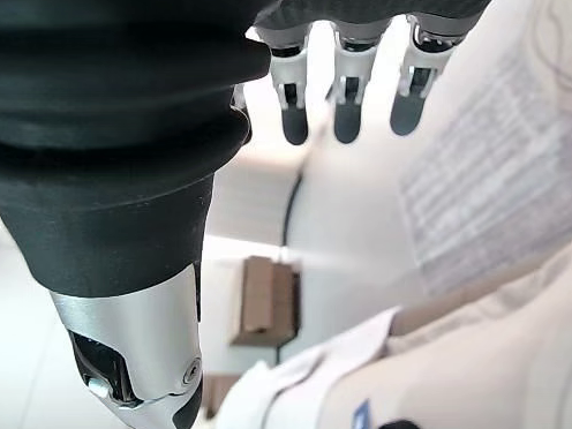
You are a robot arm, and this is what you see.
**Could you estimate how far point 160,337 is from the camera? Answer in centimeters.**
9.2 centimeters

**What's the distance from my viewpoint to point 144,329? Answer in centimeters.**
8.6 centimeters

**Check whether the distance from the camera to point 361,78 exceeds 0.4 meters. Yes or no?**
no

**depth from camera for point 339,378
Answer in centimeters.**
71.4 centimeters

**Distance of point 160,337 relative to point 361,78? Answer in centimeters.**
12.8 centimeters

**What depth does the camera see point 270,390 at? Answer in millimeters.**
1034 millimeters

